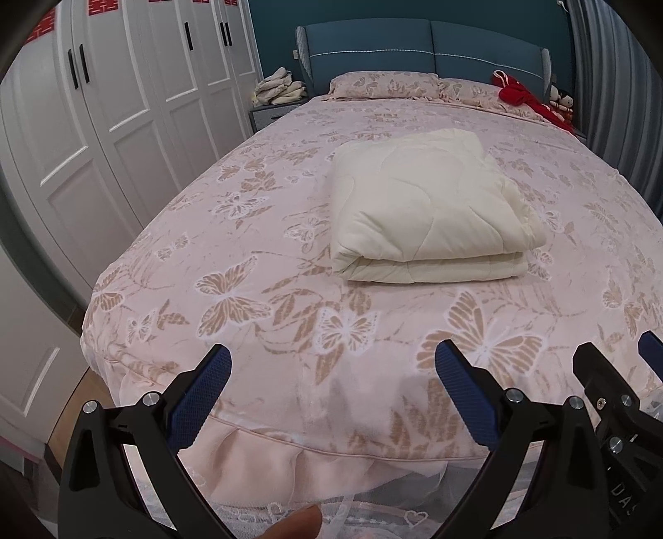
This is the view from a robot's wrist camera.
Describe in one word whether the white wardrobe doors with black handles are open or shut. Shut
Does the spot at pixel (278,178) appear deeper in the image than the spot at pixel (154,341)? Yes
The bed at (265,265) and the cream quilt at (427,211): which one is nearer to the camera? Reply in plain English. Closer: the cream quilt
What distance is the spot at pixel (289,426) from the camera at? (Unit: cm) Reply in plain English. Looks like 19.8 centimetres.
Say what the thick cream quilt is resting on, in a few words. On the bed
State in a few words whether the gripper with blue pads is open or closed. It is open
